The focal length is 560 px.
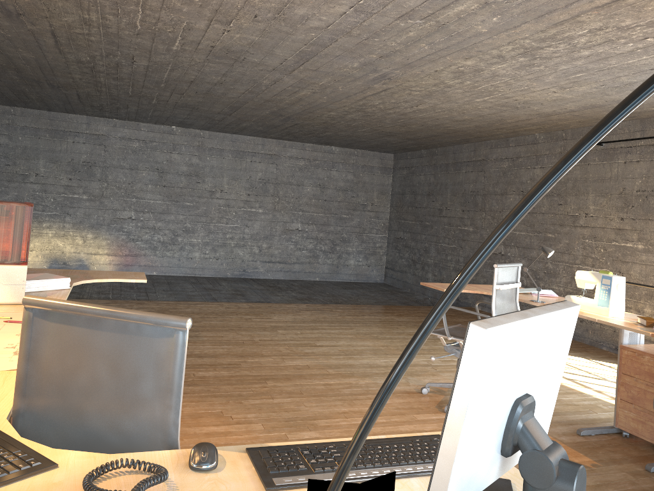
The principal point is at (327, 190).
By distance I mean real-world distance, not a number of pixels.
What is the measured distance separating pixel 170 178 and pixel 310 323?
15.5 ft

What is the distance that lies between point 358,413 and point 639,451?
1679mm

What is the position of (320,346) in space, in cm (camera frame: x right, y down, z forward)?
(-6, 146, 529)

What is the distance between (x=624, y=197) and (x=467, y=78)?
2.55m

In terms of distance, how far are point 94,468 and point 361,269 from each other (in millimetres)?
10143

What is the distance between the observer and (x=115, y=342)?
4.24ft

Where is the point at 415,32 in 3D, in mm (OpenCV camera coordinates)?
(597, -1063, 3803)

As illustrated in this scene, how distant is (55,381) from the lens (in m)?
1.32

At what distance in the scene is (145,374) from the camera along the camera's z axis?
1267 millimetres

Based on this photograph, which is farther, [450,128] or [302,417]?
[450,128]

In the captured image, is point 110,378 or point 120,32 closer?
point 110,378

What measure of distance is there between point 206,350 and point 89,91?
394cm

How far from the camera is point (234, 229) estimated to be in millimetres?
10252

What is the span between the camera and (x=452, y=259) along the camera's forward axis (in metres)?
9.09

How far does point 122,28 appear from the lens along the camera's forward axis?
4.25 metres

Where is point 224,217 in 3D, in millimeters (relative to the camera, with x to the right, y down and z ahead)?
(-1853, 476, 10189)

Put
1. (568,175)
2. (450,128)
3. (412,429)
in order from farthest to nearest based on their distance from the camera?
(450,128) > (568,175) > (412,429)

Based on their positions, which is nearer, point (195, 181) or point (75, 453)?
point (75, 453)

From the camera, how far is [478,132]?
780cm

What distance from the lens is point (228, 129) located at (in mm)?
9642

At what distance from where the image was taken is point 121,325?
1.29 meters

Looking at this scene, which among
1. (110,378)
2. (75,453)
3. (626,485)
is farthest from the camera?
(626,485)

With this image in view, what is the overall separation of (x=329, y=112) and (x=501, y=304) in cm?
396
